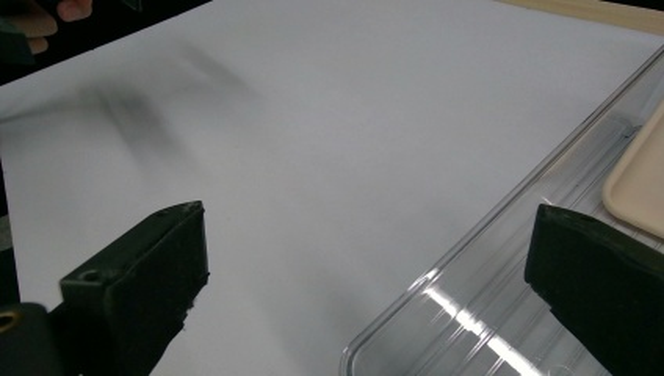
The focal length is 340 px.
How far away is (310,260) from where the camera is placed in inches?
7.93

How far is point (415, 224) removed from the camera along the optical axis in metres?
0.20

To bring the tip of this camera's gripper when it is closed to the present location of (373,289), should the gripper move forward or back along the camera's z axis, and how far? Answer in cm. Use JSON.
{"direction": "forward", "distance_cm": 7.1}

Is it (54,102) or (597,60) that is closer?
(597,60)

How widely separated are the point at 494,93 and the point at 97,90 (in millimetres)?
424

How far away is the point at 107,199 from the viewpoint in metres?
0.27

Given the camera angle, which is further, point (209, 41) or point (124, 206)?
point (209, 41)

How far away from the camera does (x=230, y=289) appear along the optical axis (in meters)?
0.20

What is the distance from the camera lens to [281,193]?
0.788ft

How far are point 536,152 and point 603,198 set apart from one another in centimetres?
4.7

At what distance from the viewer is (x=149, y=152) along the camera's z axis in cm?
30.0

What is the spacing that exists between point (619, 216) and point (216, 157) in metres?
0.27

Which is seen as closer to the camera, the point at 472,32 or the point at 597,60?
the point at 597,60

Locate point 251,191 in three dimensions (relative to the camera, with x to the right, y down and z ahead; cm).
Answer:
(-5.8, 0.3, 24.6)

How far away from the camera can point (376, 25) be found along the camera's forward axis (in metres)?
0.37

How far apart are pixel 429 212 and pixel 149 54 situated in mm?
413

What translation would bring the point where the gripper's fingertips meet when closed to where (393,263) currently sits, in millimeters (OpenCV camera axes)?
(26, 36, 78)

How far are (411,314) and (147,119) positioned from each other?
0.30 metres

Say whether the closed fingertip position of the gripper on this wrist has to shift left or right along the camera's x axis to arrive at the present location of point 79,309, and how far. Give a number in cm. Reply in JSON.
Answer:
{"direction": "left", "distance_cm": 5.0}

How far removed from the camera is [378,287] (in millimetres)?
184

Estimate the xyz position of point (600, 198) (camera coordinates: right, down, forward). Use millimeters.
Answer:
(154, 6, 193)

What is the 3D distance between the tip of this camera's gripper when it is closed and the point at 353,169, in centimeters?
13.0

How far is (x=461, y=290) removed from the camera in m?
0.17

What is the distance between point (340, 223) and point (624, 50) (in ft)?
0.88

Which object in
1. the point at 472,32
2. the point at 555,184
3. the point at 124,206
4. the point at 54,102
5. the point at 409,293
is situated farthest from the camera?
the point at 54,102

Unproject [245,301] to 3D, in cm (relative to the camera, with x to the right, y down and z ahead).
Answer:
(-4.9, 6.5, 19.3)

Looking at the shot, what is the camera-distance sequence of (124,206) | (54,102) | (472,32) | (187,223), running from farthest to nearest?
(54,102) → (472,32) → (124,206) → (187,223)
